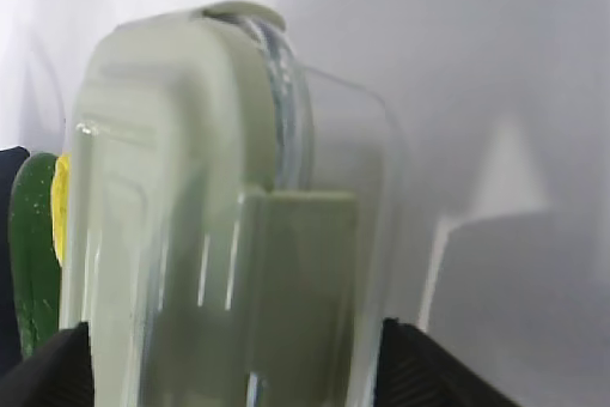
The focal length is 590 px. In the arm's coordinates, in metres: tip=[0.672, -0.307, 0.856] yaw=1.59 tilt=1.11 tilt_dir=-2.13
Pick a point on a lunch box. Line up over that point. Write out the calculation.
Lunch box: at (209, 307)
Going straight down, the gripper lands at: (231, 361)
Offset right in the image ≈ 0.009 m (measured in the arm's xy plane; from this camera angle, the point appears left of the landing spot)
Offset up in the image ≈ 0.012 m
Image right, in the arm's axes = (cos(yaw), sin(yaw)) = (cos(1.59), sin(1.59)) = (-0.019, 1.000)
Image up, in the arm's axes = (-sin(yaw), cos(yaw)) = (-1.000, -0.019)
Move = offset right × image right + offset up × image up = 0.009 × (-0.019, 1.000) + 0.012 × (-1.000, -0.019) = (-0.012, 0.009) m
New position = tip + move = (0.672, -0.307) + (-0.012, 0.009) = (0.660, -0.298) m
Length of the move = √((-0.012)² + 0.009²) = 0.015 m
Lined up already (within 0.02 m)? 0.015 < 0.02, so yes
